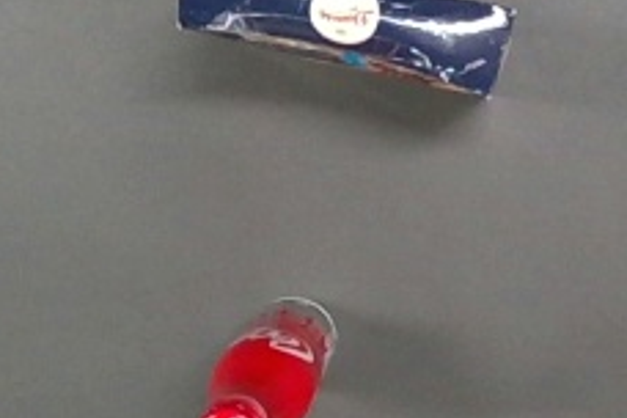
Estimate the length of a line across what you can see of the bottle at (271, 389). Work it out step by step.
Physical span ~ 5.2 cm
Edges: (227, 349), (302, 417)
Span in the image = sqrt((302 - 227)**2 + (417 - 349)**2) = 101 px
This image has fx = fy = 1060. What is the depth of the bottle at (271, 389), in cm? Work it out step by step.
Depth = focal length * physical span / span in the image = 1060 * 5.2 / 101 = 54.6 cm
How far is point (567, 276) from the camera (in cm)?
63.3
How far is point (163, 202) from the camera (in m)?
0.635
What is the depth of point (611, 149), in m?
0.623
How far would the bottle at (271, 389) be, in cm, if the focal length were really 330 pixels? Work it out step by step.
Depth = focal length * physical span / span in the image = 330 * 5.2 / 101 = 17.0 cm
